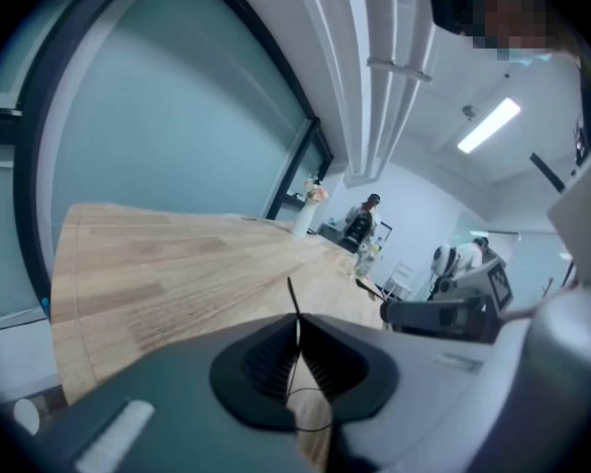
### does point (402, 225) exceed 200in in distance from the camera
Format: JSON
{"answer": false}

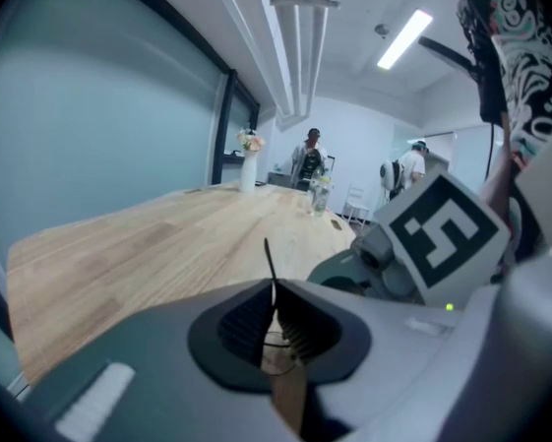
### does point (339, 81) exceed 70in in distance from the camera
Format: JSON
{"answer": true}

